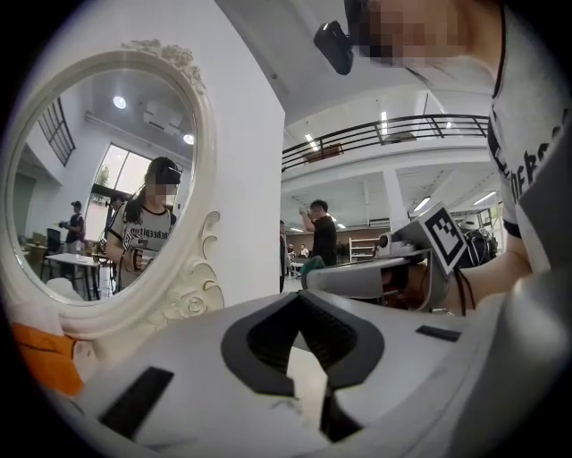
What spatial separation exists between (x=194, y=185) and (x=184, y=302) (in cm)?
25.9

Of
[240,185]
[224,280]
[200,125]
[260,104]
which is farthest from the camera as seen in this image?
[260,104]

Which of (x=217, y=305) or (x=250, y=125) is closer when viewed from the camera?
(x=217, y=305)

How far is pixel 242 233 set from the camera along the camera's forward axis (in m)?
0.435

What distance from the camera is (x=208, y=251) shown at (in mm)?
299

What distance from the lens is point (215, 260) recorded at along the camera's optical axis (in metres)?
0.339

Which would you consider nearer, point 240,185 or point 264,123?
point 240,185

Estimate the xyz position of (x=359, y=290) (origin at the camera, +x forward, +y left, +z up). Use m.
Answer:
(0.112, -0.064, -0.059)

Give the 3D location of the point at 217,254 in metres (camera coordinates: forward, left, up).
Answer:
(0.346, 0.206, -0.076)

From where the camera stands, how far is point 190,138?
0.859 feet

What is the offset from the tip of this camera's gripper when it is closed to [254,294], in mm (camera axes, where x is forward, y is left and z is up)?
(343, 143, -193)

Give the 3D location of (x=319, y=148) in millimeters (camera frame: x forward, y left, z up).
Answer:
(2789, -644, 1793)

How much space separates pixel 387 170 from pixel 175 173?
2.885 meters

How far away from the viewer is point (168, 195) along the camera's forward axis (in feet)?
0.791

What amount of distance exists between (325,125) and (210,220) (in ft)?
10.535

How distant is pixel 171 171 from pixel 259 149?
0.383 m

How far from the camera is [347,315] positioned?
0.064m

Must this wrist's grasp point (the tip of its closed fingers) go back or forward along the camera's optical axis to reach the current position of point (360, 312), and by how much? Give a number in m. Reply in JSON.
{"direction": "back", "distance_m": 0.045}

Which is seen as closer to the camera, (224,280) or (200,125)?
(200,125)

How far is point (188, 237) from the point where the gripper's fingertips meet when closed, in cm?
26.7

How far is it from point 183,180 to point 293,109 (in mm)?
2661

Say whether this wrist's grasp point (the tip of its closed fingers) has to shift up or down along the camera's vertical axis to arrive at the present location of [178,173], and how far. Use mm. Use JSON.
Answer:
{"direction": "up", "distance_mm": 183}

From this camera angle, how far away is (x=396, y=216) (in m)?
1.883

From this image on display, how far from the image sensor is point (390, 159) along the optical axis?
2045 mm

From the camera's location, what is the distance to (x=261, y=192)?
534 millimetres

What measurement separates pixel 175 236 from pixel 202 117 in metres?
0.303

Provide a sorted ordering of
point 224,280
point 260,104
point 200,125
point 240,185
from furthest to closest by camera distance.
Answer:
point 260,104 → point 240,185 → point 224,280 → point 200,125
